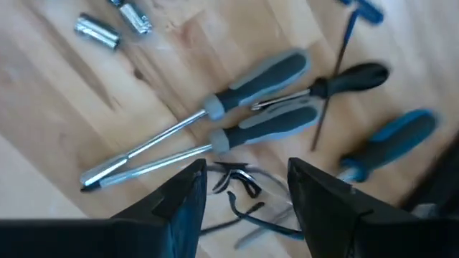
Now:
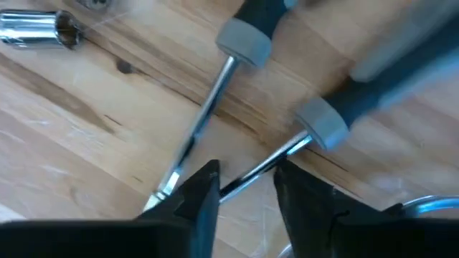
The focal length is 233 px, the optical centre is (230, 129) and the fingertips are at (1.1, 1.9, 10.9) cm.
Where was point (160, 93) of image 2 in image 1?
[154, 98]
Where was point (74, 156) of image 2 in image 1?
[76, 113]
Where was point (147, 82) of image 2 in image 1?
[149, 89]
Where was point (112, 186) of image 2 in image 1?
[95, 141]
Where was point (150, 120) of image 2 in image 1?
[141, 111]
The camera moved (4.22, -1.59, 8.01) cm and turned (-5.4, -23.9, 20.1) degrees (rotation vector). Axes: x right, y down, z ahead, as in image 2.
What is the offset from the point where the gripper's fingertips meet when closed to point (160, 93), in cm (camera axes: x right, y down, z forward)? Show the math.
Same point in image 1: (154, 98)
Lens distortion: small
With the camera's turn undone = (154, 98) rotated by (5.4, 23.9, -20.1) degrees = (242, 88)
Parallax in x = 242 − 160 = 82 px
Pixels from centre = 242 − 230 = 12 px
Depth = (focal length × move right − pixels from centre × move ahead) ÷ parallax = (233 × 4.22 − 12 × 8.01) ÷ 82 = (983.26 − 96.12) ÷ 82 = 887.14 ÷ 82 = 10.8 cm
Right of the camera = (x − centre x) × depth ÷ focal length = (160 − 230) × 10.8 ÷ 233 = -3.2 cm
Down from the camera = (y − centre y) × depth ÷ focal length = (93 − 129) × 10.8 ÷ 233 = -1.7 cm
Offset = (right, down, depth) − fingertips = (-3.2, -1.7, 10.8) − (1.1, 1.9, 10.9) = (-4.3, -3.6, -0.1) cm
Would the fingertips close on that exact spot? no
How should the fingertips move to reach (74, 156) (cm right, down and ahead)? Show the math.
Same point in image 1: (76, 113)
Lens distortion: small
With the camera's turn undone = (76, 113) rotated by (5.4, 23.9, -20.1) degrees = (189, 126)
Parallax in x = 189 − 74 = 115 px
Pixels from centre = 189 − 230 = -41 px
Depth = (focal length × move right − pixels from centre × move ahead) ÷ parallax = (233 × 4.22 − (-41) × 8.01) ÷ 115 = (983.26 − (-328.41)) ÷ 115 = 1311.67 ÷ 115 = 11.4 cm
Right of the camera ≈ -7.8 cm
Down from the camera ≈ 1.3 cm
Offset = (right, down, depth) − fingertips = (-7.8, 1.3, 11.4) − (1.1, 1.9, 10.9) = (-8.9, -0.6, 0.5) cm
Would the fingertips close on that exact spot? no
